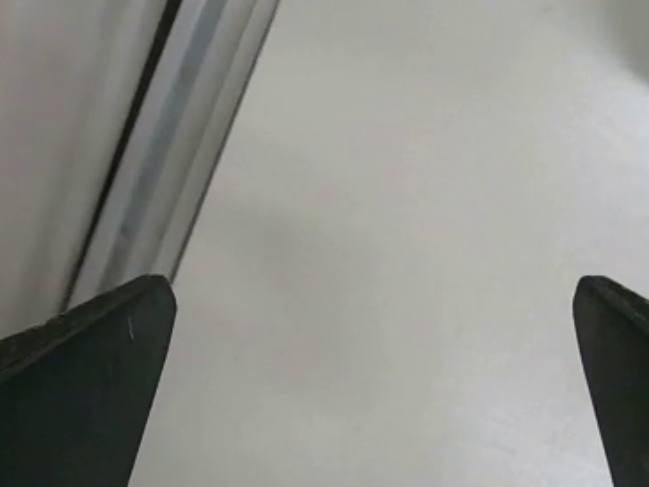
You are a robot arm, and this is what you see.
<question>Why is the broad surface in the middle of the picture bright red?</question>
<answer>The surface is not red; it is a pale grey or off-white colour.</answer>
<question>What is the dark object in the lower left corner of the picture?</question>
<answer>It appears to be one of the gripper's fingers.</answer>
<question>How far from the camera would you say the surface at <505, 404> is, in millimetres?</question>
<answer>300</answer>
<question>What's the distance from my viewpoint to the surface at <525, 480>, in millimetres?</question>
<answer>304</answer>
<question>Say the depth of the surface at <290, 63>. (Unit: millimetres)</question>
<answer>285</answer>
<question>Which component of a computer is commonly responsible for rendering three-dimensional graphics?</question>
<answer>The graphics processing unit (GPU).</answer>
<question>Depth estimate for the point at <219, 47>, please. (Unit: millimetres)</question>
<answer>288</answer>
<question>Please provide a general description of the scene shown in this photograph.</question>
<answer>The view is dominated by a plain, pale grey or off-white surface with soft shadows and faint highlights. A light-coloured strip with a dark gap beside it runs diagonally across the upper left. Two dark gripper fingers extend into view from the lower left and the right edge.</answer>
